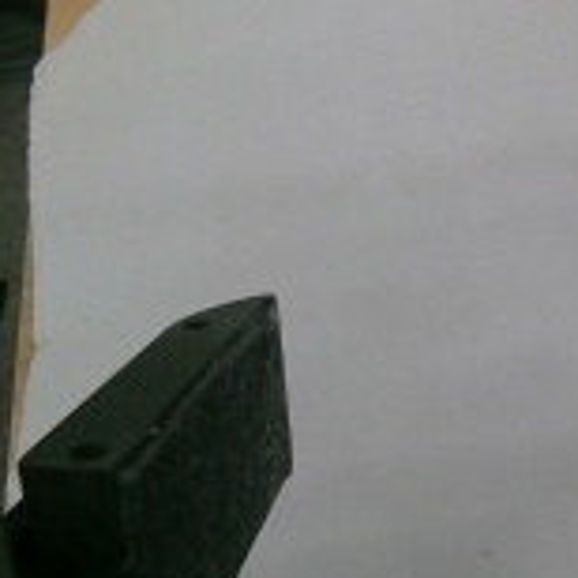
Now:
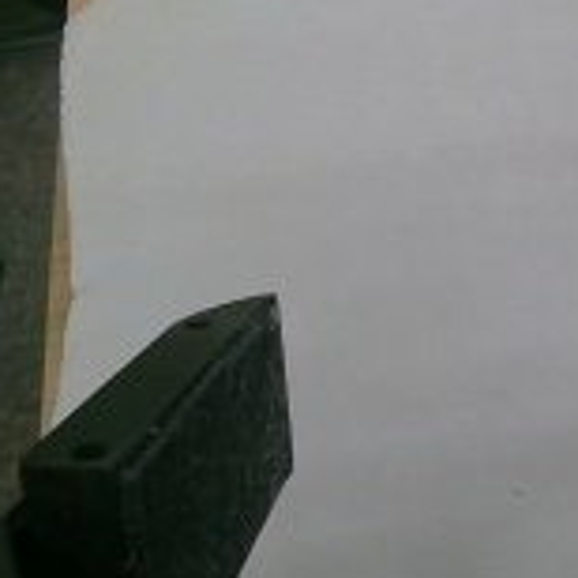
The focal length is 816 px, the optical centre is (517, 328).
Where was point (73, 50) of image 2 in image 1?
[42, 91]
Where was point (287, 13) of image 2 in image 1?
[260, 49]
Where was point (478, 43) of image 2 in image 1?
[454, 77]
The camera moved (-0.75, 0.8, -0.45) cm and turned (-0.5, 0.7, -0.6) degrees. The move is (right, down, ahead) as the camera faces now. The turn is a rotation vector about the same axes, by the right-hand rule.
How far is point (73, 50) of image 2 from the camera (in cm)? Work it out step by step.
In image 1: (42, 91)
Lens distortion: small
Corrected for the turn = (42, 91) rotated by (0.5, -0.7, 0.6) degrees = (30, 76)
Shift in x = 30 - 73 = -43 px
Pixels from centre = 30 - 517 = -487 px
Depth = (focal length · move right - pixels from centre · move ahead) / shift = (816 · (-0.75) - (-487) · (-0.45)) / (-43) = (-612 - 219.15) / (-43) = -831.15 / (-43) = 19.3 cm
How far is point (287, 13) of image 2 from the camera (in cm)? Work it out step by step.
In image 1: (260, 49)
Lens distortion: small
Corrected for the turn = (260, 49) rotated by (0.5, -0.7, 0.6) degrees = (251, 37)
Shift in x = 251 - 287 = -36 px
Pixels from centre = 251 - 517 = -266 px
Depth = (focal length · move right - pixels from centre · move ahead) / shift = (816 · (-0.75) - (-266) · (-0.45)) / (-36) = (-612 - 119.7) / (-36) = -731.7 / (-36) = 20.3 cm
